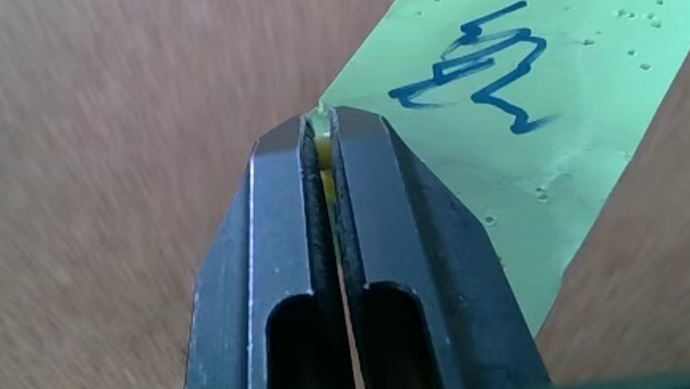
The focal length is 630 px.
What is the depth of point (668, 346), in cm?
12.6
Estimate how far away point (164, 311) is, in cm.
15.1
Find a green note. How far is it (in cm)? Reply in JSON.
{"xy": [528, 51], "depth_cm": 13.0}
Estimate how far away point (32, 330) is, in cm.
15.5
